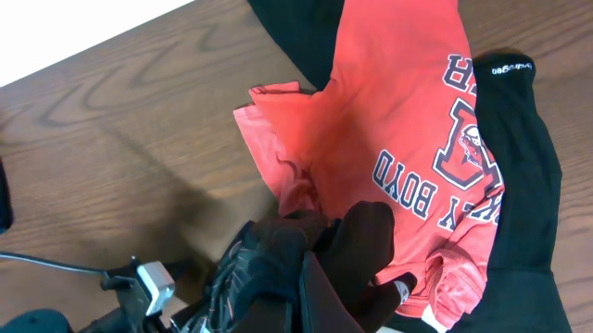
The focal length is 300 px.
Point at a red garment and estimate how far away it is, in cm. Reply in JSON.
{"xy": [373, 140], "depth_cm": 40.6}
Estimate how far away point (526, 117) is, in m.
0.382
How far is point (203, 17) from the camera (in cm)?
50.7
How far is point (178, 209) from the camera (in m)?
0.470
